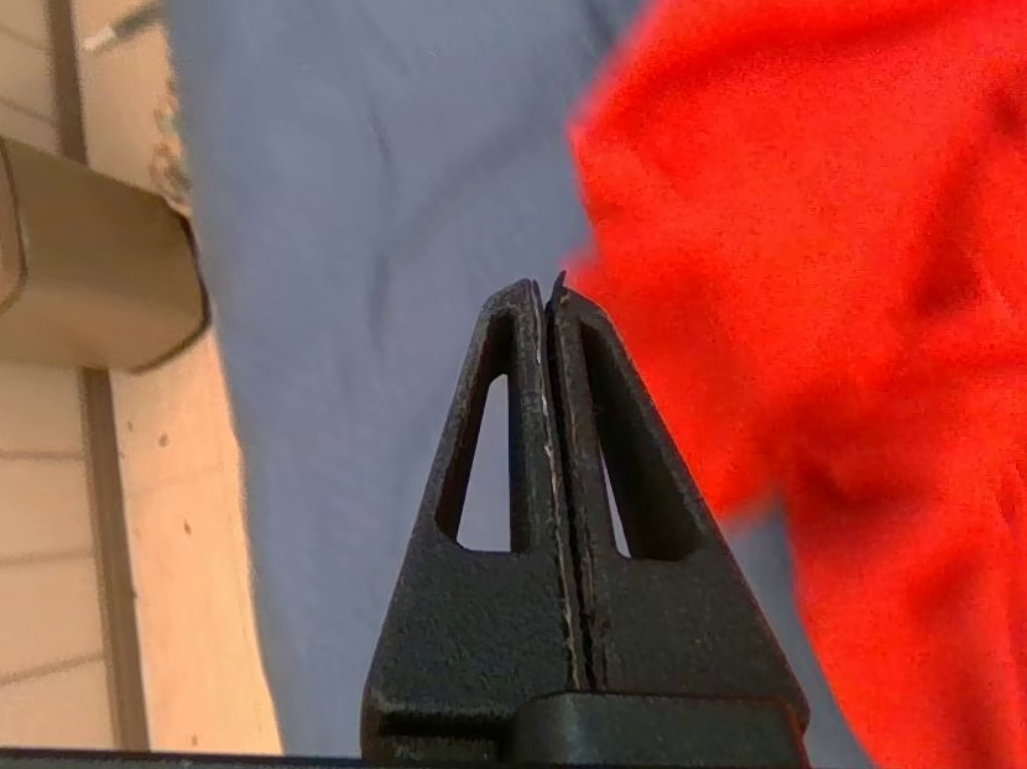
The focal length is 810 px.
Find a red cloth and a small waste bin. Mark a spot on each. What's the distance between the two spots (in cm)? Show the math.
Red cloth: at (918, 134), depth ≈ 17.4 cm
Small waste bin: at (88, 301), depth ≈ 96.3 cm
Difference in the image plane ≈ 55.3 cm
Depth difference = 96.3 - 17.4 = 78.9 cm
Straight-line distance = sqrt(difference in the image plane^2 + depth difference^2) = sqrt(55.3^2 + 78.9^2) = 96.3 cm
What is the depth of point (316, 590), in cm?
24.2
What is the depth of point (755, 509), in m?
0.189
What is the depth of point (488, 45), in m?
0.241
